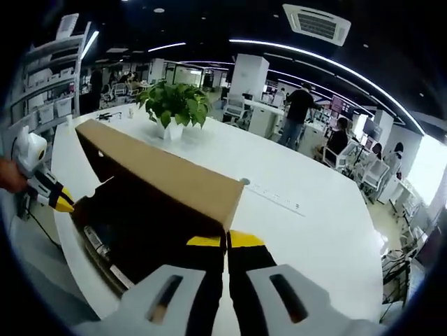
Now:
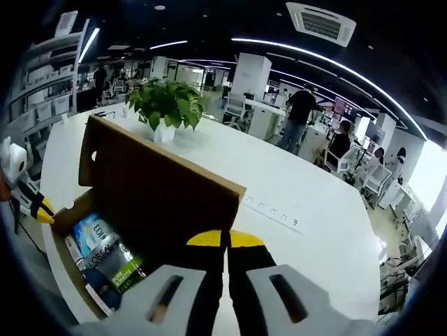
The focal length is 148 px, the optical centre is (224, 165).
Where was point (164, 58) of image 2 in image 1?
[162, 60]
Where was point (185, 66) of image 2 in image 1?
[183, 67]
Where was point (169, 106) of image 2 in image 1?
[177, 106]
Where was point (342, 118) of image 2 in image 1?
[339, 116]
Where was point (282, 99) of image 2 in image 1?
[280, 98]
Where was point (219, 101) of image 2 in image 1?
[218, 101]
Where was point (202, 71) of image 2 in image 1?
[200, 72]
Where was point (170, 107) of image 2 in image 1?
[179, 107]
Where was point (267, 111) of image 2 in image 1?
[266, 111]
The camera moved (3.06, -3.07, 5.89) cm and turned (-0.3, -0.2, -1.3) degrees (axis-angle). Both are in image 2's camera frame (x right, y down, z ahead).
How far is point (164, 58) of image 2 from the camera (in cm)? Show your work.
Same point in image 1: (162, 60)
Lens distortion: too large to triangulate
Depth ≈ 490.6 cm
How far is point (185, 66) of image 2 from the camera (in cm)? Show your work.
Same point in image 1: (183, 67)
Lens distortion: too large to triangulate
Depth ≈ 523.5 cm
